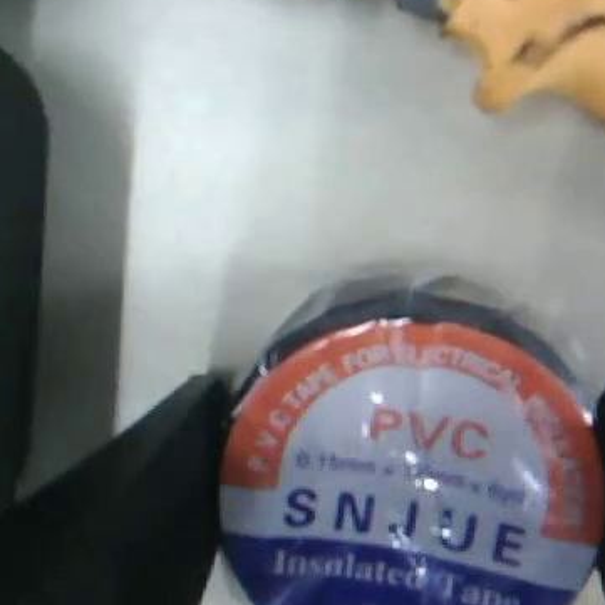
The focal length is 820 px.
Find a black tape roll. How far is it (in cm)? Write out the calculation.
Pixel: (414, 498)
Edges: (222, 474), (602, 474)
Apparent size = 602 - 222 = 380 px
True size ≈ 4.8 cm
Depth = focal length * true size / apparent size = 820 * 4.8 / 380 = 10.4 cm
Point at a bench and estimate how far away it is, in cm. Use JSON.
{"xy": [356, 153], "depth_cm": 11.8}
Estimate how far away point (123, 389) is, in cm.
12.5
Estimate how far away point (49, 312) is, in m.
0.123
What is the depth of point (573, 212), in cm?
11.8
